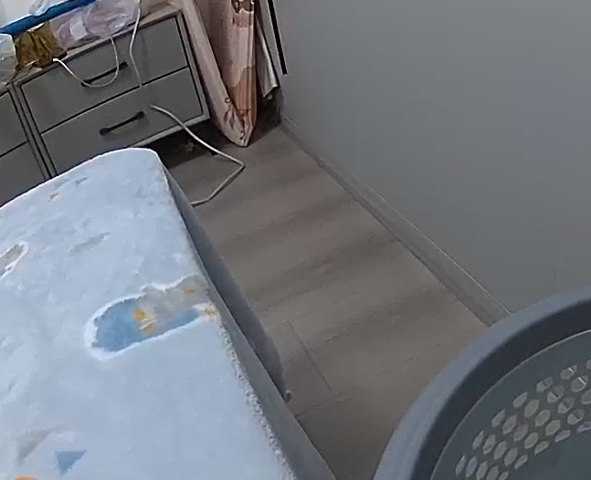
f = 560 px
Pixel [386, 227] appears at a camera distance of 113.2 centimetres.
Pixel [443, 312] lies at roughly 90.2 centimetres from the camera.
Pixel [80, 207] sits 47.9 centimetres from the camera.
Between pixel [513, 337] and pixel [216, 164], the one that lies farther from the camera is pixel [216, 164].
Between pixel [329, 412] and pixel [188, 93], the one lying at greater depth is pixel [188, 93].
